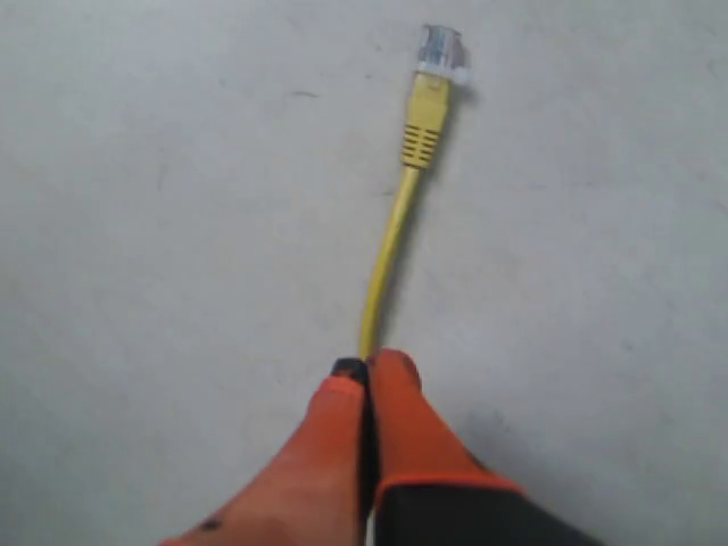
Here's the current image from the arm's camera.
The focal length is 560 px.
- How far does the point at <373, 188> sit from the point at <654, 155> in centimeters? Number only.
= 8.7
- Can you tell if the point at <373, 188> is more than 7 centimetres away from the camera? Return a boolean.
= True
- The point at <438, 189> is how far from the camera in centimeters? Number only.
= 17.6
- please estimate depth for the point at <34, 333>
Answer in centimeters. Number only.
= 18.1
- need distance the point at <538, 275> to the point at <34, 333>
Answer in centimeters. Number only.
= 16.2
- What is the Euclidean distance between the point at <438, 189> and the point at <709, 137> in centimeters? Number only.
= 8.5
- Camera-to-point at <654, 155> range in centimeters? Number only.
= 17.4
